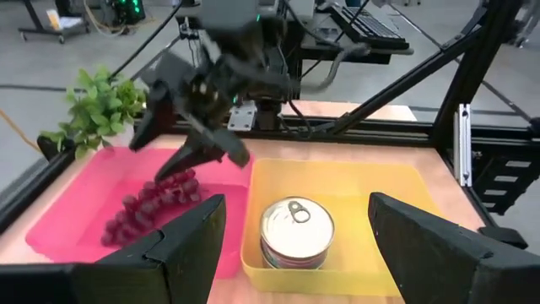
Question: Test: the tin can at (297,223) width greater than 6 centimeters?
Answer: Yes

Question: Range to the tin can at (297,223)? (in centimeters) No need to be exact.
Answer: 32 centimeters

